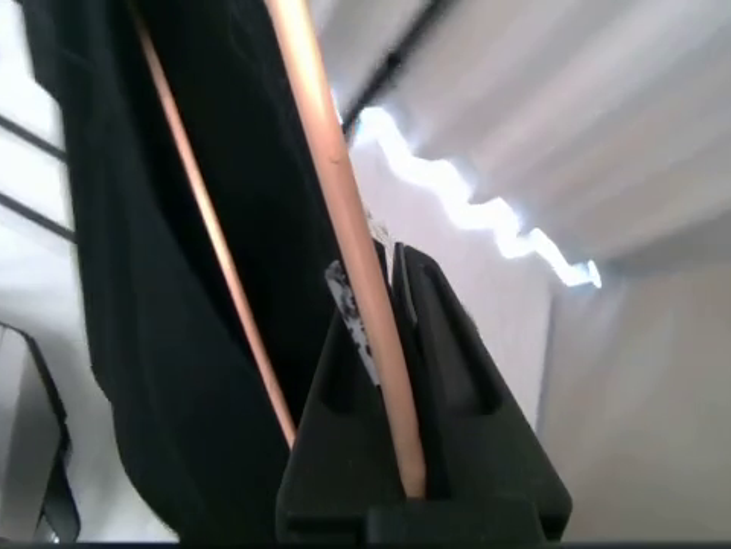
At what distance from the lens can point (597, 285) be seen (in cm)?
146.7

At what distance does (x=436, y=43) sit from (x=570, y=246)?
755 millimetres

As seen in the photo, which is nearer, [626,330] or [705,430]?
[705,430]

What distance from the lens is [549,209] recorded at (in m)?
1.421

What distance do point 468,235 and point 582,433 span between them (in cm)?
60.0

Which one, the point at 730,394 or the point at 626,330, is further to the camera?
the point at 626,330

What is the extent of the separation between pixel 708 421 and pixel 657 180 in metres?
0.559

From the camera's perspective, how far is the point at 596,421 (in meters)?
1.229

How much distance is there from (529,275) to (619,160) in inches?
17.01

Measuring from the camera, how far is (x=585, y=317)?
1429mm

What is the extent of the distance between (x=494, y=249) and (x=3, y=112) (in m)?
1.256

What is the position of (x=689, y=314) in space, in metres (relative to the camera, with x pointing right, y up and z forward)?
(0.775, -0.097, 1.198)

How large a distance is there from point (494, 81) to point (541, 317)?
27.88 inches

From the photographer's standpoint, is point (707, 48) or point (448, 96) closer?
point (707, 48)

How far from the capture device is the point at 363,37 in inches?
46.14

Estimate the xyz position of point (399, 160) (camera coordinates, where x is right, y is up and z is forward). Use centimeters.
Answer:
(9.4, 32.0, 139.3)

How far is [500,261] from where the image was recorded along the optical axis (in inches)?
57.88

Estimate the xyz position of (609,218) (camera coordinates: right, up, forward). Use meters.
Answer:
(0.671, 0.154, 1.373)

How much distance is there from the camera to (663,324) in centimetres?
123.7

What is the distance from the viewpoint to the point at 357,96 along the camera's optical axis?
4.304 ft

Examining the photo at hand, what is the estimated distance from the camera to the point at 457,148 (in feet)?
4.443
